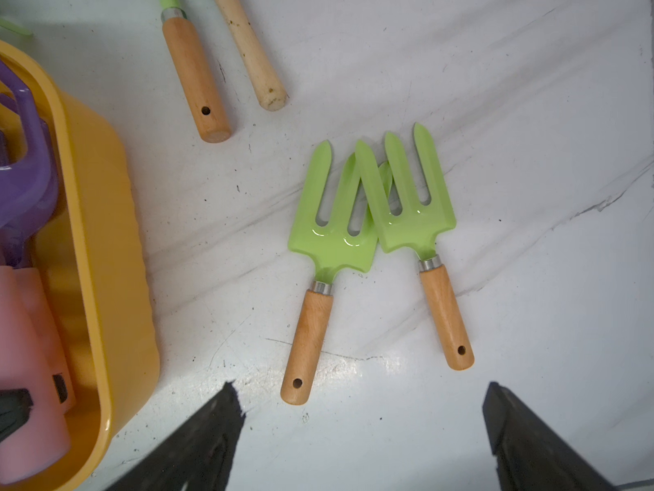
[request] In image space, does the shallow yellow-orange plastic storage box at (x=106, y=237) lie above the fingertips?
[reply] Yes.
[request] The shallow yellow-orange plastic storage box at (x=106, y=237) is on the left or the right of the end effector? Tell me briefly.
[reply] Left, as far as I can tell.
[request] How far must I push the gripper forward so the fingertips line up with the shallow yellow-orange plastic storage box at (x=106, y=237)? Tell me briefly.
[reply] 3.3 in in the pointing direction.
